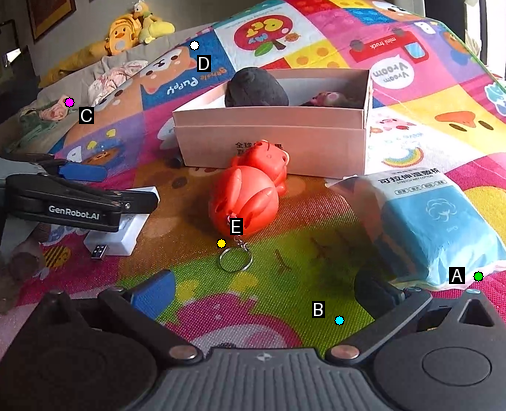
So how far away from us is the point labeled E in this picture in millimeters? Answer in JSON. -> {"result_mm": 205}
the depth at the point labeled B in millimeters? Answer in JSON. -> {"result_mm": 138}
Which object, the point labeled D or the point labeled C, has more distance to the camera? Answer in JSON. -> {"result": "point labeled C"}
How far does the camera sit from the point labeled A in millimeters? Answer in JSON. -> {"result_mm": 106}
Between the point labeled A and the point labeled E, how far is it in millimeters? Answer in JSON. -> {"result_mm": 175}
